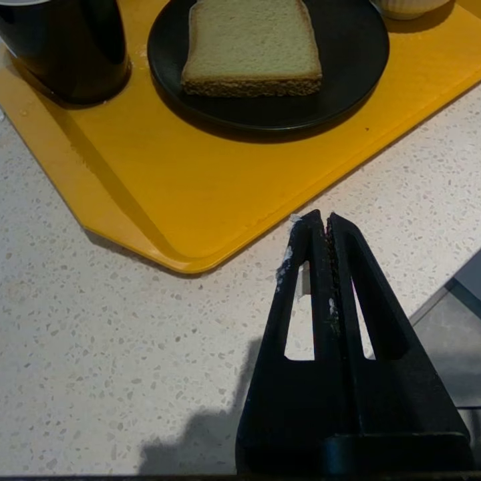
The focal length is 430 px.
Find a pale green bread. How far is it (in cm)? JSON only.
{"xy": [252, 44], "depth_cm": 35.3}
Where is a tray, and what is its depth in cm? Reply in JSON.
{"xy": [178, 188], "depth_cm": 31.3}
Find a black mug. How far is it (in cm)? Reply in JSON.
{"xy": [62, 34], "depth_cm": 28.5}
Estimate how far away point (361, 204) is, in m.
0.31
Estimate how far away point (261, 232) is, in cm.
28.6
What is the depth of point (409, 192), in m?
0.32
